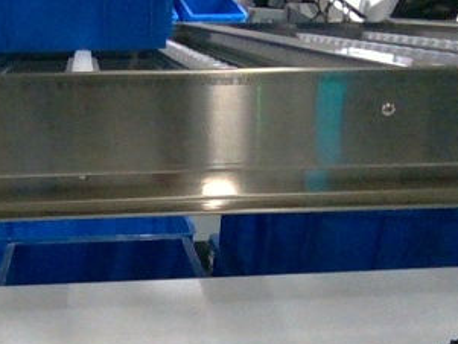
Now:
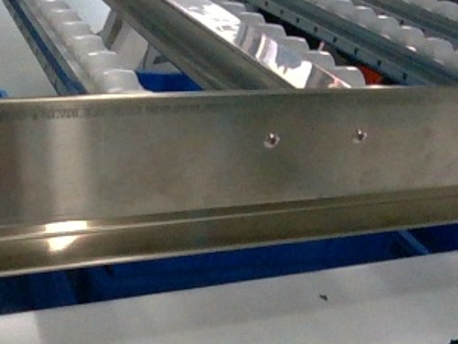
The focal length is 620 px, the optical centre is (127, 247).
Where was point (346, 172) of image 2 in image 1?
out of view
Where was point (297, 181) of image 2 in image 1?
[417, 148]
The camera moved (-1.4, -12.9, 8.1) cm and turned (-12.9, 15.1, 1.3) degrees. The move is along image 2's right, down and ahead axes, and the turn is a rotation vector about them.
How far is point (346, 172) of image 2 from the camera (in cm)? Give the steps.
Same point in image 1: out of view, so can't triangulate
Depth ~ 35.2 cm
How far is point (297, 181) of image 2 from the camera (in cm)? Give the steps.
Same point in image 1: (417, 148)
Lens distortion: small
With the camera's turn undone = (417, 148) rotated by (12.9, -15.1, -1.3) degrees = (243, 6)
Parallax in y = 6 - 181 = -175 px
Pixels from centre = 6 - 247 = -241 px
Depth = (focal length * move down - pixels from centre * move ahead) / parallax = (620 * (-12.9) - (-241) * 8.1) / (-175) = (-7998 - (-1952.1)) / (-175) = -6045.9 / (-175) = 34.5 cm
